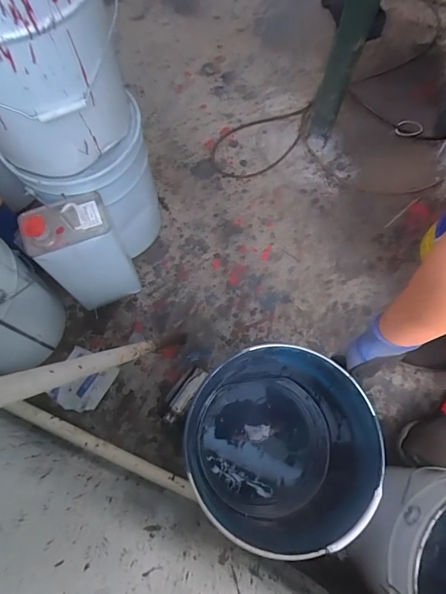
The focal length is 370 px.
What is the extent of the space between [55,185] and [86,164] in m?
0.078

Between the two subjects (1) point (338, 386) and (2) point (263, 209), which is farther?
(2) point (263, 209)

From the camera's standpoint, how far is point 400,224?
42.51 inches

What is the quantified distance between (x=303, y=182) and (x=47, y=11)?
0.830 m

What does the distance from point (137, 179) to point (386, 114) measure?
879mm

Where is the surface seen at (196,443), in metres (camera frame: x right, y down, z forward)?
(-0.054, 0.298, 0.752)

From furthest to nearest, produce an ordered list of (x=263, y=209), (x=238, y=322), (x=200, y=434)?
(x=263, y=209) → (x=238, y=322) → (x=200, y=434)

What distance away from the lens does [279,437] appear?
760mm

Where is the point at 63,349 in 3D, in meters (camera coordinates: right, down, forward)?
(-0.406, 0.135, 0.945)

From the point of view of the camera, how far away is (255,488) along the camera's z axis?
28.58 inches

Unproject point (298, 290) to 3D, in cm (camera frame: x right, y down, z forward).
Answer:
(20.9, -1.9, 102.4)

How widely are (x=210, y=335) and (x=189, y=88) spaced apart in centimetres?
88.6

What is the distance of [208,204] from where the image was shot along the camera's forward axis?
1119 mm

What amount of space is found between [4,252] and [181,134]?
2.350ft

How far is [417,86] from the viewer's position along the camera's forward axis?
1250 millimetres

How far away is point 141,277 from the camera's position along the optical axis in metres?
1.034

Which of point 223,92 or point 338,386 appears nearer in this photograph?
point 338,386

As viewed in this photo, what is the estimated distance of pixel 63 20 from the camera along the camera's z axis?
1.580ft

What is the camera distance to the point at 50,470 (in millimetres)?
627

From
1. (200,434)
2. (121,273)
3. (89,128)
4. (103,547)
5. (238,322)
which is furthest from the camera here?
(238,322)

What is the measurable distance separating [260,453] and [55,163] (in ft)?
2.262

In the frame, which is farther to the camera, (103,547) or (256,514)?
(256,514)

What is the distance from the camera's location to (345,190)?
1121 millimetres
